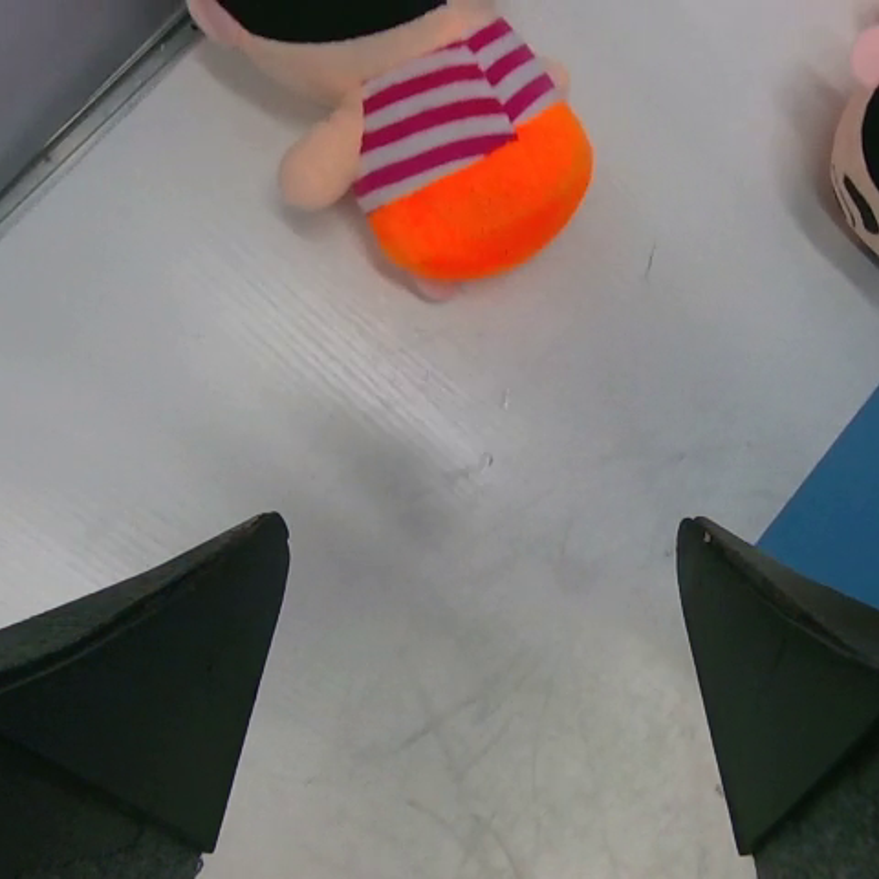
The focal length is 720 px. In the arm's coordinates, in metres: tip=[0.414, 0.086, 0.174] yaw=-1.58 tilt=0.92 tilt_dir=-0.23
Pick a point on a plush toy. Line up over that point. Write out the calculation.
Plush toy: pixel (453, 136)
Going straight down, the gripper lands at: (396, 487)
Gap right in the picture ≈ 0.009 m
Gap up in the picture ≈ 0.119 m
Picture right, in the arm's axes = (cos(yaw), sin(yaw)) = (cos(-1.58), sin(-1.58)) = (-0.009, -1.000)
Picture up, in the arm's axes = (-sin(yaw), cos(yaw)) = (1.000, -0.009)
Move = gap right * picture right + gap up * picture up = 0.009 * (-0.009, -1.000) + 0.119 * (1.000, -0.009) = (0.119, -0.010) m
Target = tip + move = (0.414, 0.086) + (0.119, -0.010) = (0.533, 0.076) m
Distance to move = sqrt(0.119^2 + (-0.010)^2) = 0.119 m
Lined up before moving (within 0.02 m)? 0.119 >= 0.02, so no
